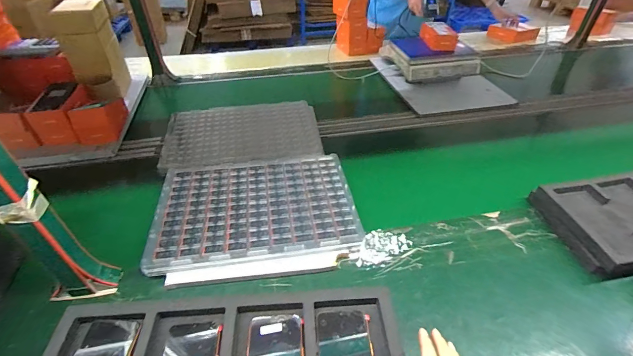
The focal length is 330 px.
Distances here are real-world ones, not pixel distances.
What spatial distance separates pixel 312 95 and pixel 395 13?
0.59m

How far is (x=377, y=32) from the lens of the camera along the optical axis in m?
1.55

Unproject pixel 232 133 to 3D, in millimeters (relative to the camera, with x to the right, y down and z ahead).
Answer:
(-257, -137, 1002)

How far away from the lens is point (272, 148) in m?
0.95

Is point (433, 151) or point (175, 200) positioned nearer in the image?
point (175, 200)

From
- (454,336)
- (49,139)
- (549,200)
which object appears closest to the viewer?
(454,336)

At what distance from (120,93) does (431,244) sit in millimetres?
1118

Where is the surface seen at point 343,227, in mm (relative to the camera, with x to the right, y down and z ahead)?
(59, 109, 716)

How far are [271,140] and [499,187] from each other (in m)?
0.88

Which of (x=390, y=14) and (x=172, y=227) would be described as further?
(x=390, y=14)

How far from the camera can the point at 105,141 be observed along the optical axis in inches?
40.75

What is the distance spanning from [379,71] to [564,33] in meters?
1.43

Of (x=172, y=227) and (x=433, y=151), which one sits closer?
(x=172, y=227)

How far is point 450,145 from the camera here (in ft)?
4.14

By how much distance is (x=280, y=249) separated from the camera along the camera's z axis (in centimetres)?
67.9

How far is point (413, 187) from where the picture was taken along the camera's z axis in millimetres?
1266

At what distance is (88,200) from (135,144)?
0.22 m

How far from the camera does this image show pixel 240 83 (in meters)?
1.57

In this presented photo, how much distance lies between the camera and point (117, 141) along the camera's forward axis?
3.431ft

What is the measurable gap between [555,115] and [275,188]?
1.69 m

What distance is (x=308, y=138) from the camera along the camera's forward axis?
100.1 cm

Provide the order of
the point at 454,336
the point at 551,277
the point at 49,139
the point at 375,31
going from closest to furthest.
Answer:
the point at 454,336, the point at 551,277, the point at 49,139, the point at 375,31

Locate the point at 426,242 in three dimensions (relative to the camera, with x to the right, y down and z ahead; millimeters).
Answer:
(251, 148, 747)
